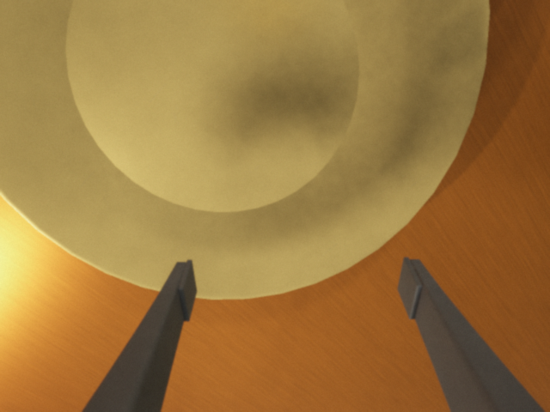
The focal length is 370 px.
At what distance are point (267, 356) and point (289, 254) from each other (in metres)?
0.12

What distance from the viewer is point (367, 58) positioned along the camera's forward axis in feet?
0.63

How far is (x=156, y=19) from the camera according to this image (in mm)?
182

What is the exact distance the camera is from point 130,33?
185 millimetres

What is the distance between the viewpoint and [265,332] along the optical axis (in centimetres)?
29.1

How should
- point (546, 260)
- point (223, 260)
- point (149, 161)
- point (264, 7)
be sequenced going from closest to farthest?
1. point (264, 7)
2. point (149, 161)
3. point (223, 260)
4. point (546, 260)

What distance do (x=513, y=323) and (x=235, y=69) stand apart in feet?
0.92

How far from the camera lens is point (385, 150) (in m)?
0.21

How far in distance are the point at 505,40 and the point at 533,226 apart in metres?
0.12

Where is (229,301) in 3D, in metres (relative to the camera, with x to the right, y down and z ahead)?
(-0.033, 0.071, 0.276)

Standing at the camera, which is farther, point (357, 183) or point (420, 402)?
point (420, 402)

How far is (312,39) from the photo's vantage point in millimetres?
188

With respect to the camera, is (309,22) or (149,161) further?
(149,161)

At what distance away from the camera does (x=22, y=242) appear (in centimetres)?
24.8

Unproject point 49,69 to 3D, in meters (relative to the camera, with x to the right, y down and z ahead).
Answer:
(-0.115, -0.070, 0.190)

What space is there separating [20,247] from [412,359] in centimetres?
30.7

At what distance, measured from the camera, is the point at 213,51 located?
189 millimetres
